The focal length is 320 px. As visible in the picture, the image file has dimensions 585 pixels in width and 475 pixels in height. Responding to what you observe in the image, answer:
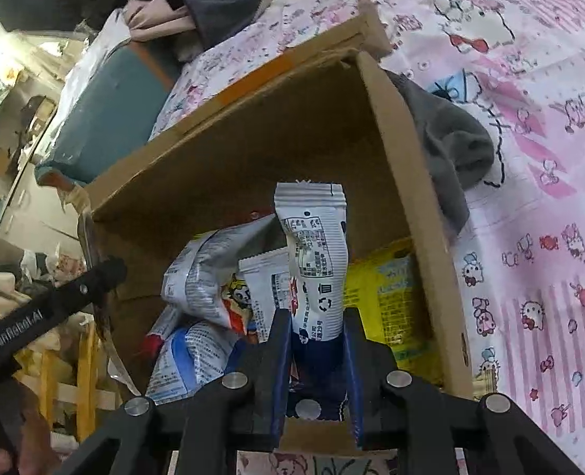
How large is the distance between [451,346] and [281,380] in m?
0.077

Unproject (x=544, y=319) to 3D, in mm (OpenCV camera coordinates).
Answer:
(159, 53, 156)

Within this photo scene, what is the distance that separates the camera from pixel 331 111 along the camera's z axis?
0.177 m

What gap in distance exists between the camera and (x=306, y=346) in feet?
0.342

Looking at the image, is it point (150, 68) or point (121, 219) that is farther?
point (150, 68)

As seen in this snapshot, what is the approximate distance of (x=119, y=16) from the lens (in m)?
0.710

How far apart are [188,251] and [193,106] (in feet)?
1.471

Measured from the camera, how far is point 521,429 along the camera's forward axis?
0.049m

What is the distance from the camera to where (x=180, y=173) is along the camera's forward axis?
224 mm

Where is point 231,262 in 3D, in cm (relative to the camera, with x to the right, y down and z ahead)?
(-4.4, 1.8, 23.1)

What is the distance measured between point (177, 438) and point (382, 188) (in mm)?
196

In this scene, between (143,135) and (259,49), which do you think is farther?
(143,135)

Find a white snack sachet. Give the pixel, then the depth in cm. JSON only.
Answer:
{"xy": [314, 250], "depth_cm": 10.5}

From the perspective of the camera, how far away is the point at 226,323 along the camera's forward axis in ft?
0.685

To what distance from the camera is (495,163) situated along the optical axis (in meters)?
0.207

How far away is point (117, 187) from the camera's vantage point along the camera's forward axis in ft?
0.993

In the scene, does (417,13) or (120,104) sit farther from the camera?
(120,104)

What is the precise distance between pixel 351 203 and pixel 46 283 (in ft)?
8.098
